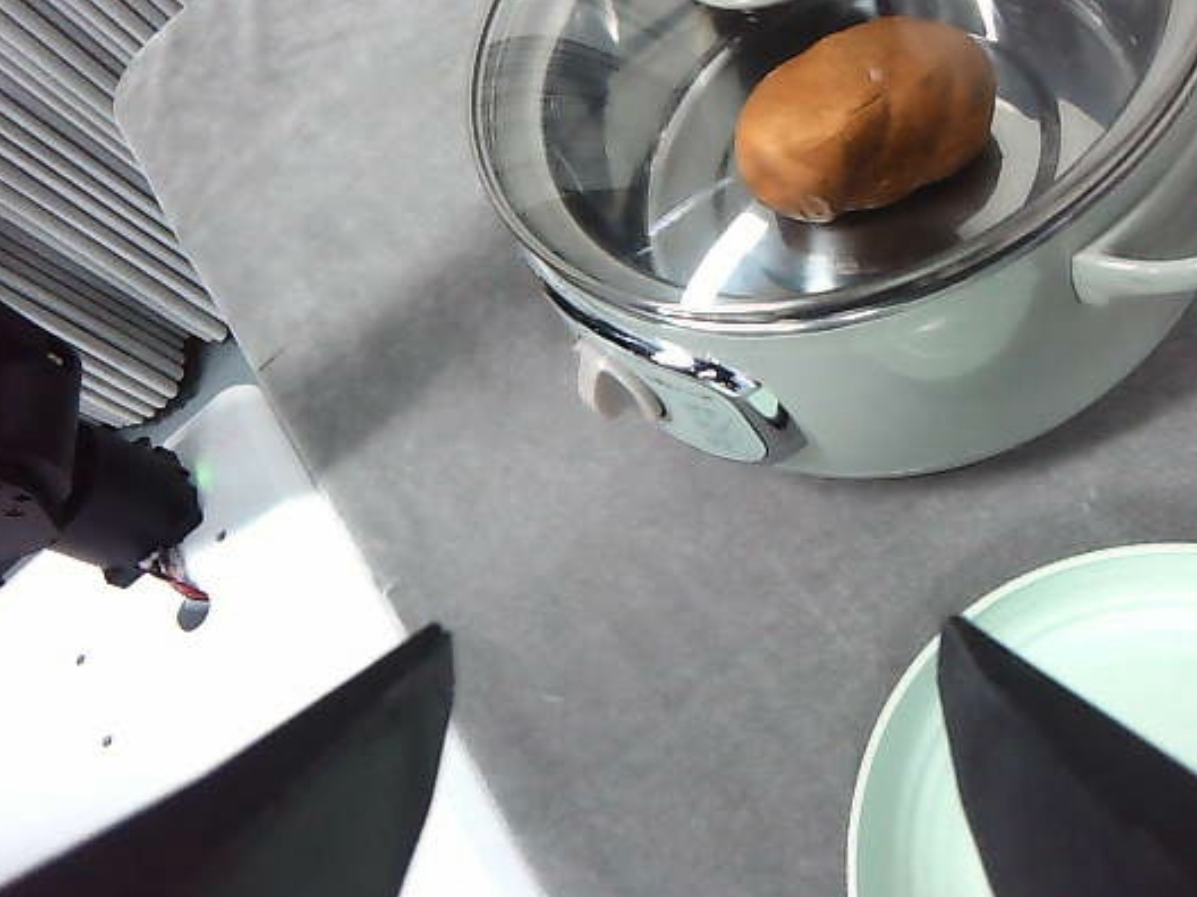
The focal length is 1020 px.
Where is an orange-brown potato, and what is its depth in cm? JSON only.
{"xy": [867, 116], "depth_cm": 34.3}
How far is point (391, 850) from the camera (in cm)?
10.3
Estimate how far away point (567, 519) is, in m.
0.444
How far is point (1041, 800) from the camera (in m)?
0.095
